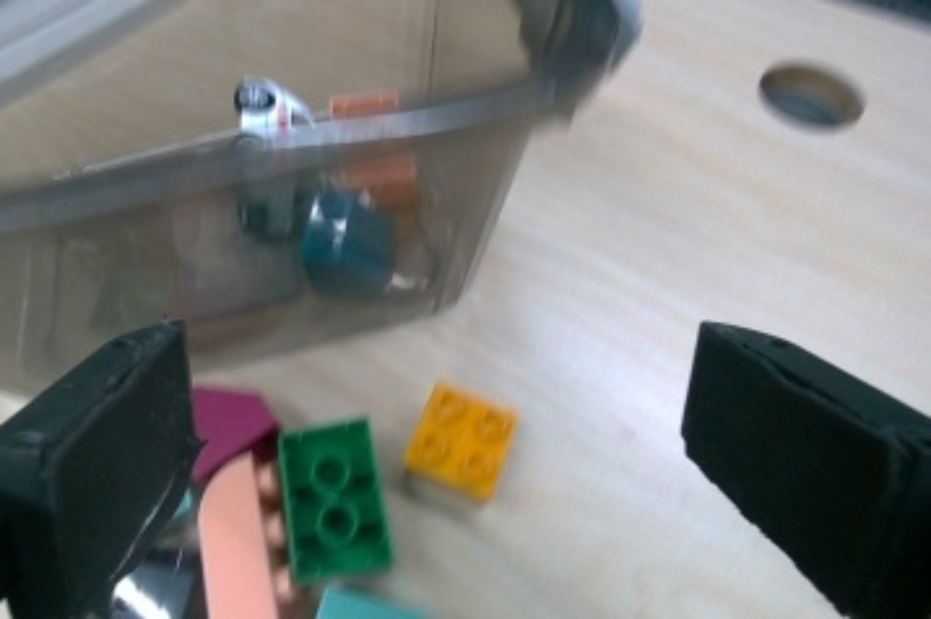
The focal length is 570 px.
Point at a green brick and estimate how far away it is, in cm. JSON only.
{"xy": [339, 531], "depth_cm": 18.3}
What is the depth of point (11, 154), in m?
0.29
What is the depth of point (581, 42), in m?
0.12
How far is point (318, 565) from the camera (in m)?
0.18
